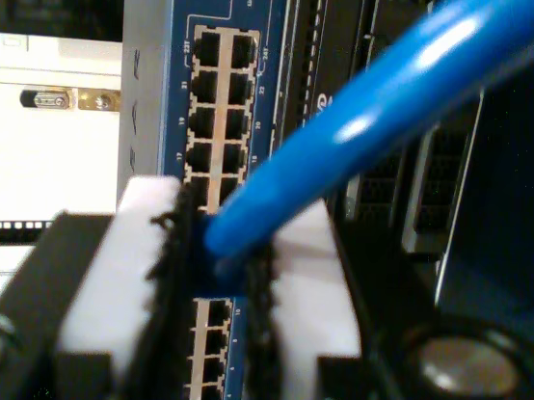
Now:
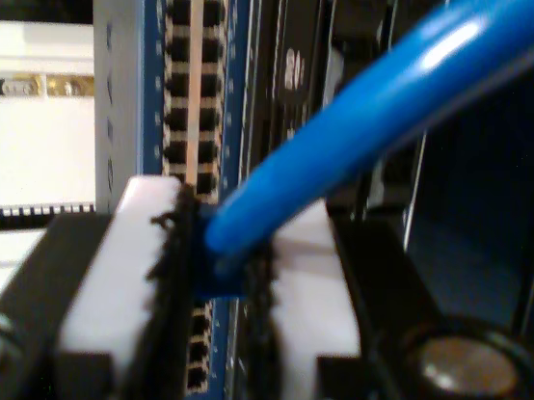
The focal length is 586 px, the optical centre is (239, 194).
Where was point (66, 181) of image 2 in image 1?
[91, 194]
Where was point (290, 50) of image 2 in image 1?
[322, 96]
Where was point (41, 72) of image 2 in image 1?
[74, 86]
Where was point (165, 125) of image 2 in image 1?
[186, 161]
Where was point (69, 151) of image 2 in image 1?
[96, 165]
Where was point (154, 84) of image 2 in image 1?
[178, 122]
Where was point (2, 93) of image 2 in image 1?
[34, 104]
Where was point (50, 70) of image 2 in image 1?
[82, 85]
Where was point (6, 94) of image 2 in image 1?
[38, 106]
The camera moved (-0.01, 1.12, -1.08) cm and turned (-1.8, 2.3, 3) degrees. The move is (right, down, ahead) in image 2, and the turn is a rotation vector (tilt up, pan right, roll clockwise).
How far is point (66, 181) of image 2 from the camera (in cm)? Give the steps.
In image 1: (91, 194)
Lens distortion: small
With the camera's turn undone = (91, 194) rotated by (1.8, -2.3, -3) degrees = (65, 184)
Parallax in y = 184 − 181 = 3 px, too small to triangulate
Depth ≈ 236.3 cm
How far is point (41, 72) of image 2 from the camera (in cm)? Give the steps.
In image 1: (74, 86)
Lens distortion: small
With the camera's turn undone = (74, 86) rotated by (1.8, -2.3, -3) degrees = (41, 75)
Parallax in y = 75 − 72 = 3 px, too small to triangulate
Depth ≈ 227.2 cm
